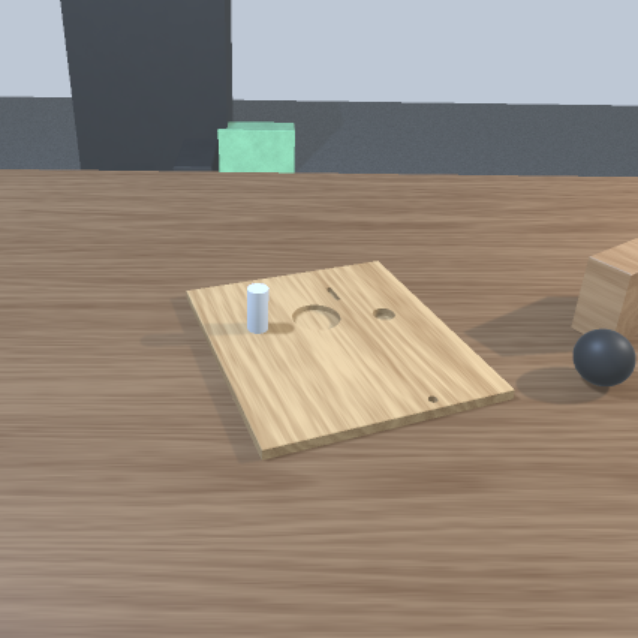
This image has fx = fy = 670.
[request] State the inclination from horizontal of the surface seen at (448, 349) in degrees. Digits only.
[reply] 0
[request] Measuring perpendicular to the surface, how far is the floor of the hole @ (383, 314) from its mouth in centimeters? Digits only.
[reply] 0.7
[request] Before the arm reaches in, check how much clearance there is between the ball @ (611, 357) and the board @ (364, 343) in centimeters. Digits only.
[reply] 5.5
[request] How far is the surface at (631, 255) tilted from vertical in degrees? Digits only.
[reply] 90
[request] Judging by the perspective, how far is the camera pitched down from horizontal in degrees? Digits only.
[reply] 32
